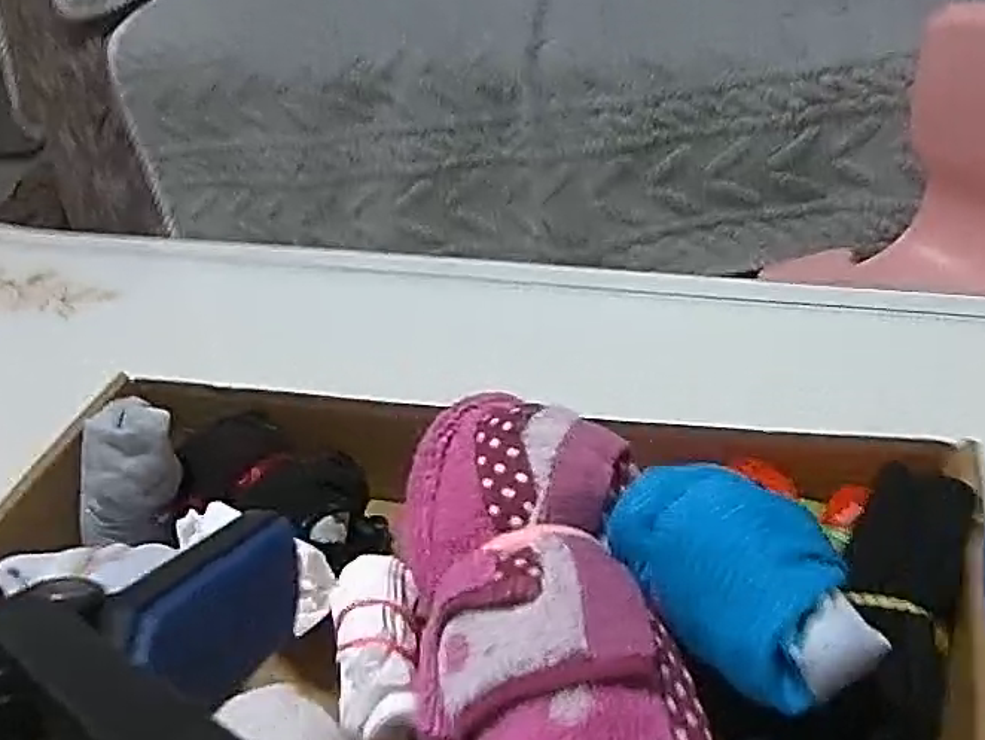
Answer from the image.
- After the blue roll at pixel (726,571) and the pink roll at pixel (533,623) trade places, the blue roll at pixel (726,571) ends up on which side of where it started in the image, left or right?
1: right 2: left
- 2
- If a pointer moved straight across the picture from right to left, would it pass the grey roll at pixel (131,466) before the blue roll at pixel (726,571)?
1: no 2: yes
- 1
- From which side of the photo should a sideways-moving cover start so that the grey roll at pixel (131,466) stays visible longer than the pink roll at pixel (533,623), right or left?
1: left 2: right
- 2
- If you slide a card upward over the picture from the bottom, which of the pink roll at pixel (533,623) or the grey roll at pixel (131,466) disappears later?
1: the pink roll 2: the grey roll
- 2
